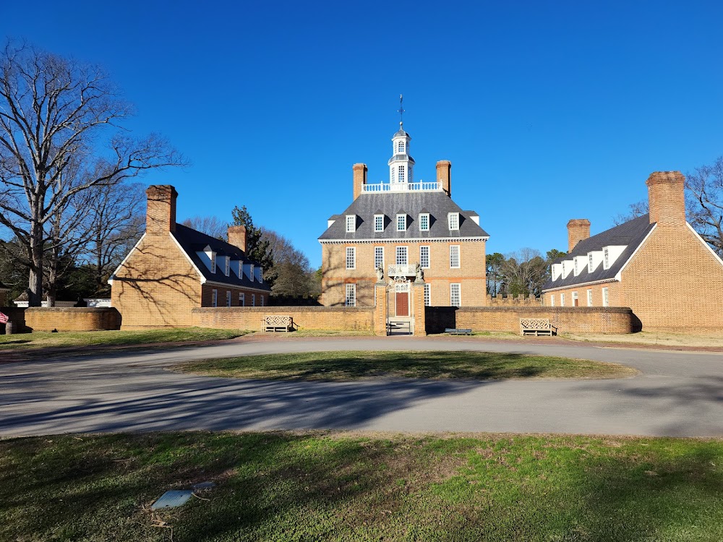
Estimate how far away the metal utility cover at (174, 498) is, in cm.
378.9
